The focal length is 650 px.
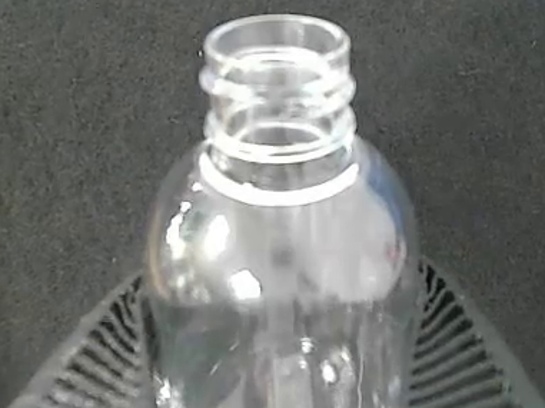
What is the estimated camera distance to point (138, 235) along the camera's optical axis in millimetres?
221

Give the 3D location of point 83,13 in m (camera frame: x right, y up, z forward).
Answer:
(-0.070, 0.071, 0.247)

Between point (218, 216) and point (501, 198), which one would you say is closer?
point (218, 216)

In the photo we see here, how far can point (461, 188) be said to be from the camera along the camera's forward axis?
20.4 cm

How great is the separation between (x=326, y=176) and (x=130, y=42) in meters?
0.157

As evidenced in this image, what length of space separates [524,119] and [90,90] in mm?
151

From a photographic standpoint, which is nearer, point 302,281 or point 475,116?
point 302,281

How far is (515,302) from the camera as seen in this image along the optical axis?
19.3cm

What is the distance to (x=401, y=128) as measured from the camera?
0.697ft

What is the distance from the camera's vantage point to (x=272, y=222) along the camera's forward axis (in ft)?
0.347

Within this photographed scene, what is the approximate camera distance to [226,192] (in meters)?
0.107

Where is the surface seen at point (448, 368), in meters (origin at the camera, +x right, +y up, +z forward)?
(0.027, -0.025, 0.098)

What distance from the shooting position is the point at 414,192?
20.7cm

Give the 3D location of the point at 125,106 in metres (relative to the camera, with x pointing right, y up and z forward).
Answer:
(-0.052, 0.035, 0.234)

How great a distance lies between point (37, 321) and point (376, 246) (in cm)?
14.9

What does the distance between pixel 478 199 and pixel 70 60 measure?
154 millimetres

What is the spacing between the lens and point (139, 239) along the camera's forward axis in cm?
22.1

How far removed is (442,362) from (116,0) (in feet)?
0.644

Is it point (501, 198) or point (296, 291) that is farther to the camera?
point (501, 198)

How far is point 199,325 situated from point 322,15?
0.149 m

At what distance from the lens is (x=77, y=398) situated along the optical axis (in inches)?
3.79
